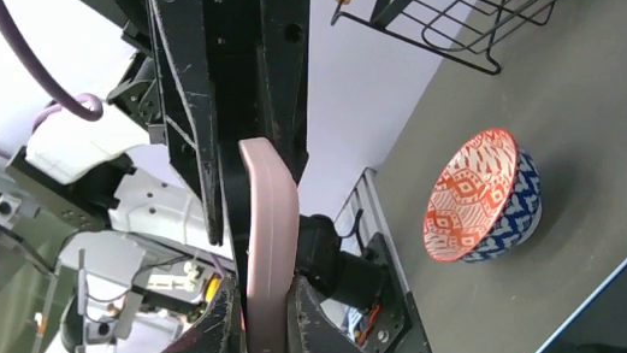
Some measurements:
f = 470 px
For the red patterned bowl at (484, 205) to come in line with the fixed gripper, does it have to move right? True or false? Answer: false
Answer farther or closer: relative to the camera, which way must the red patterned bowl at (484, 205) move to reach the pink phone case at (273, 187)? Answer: closer
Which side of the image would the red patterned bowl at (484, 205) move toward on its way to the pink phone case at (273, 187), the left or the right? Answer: left
